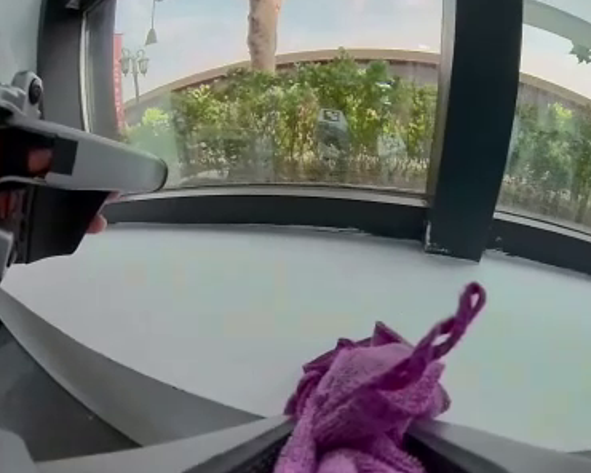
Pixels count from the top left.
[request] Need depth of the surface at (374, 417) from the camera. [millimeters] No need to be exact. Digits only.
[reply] 63
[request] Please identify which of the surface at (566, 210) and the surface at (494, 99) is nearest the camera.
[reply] surface at (494, 99)
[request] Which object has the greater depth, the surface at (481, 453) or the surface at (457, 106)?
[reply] surface at (457, 106)
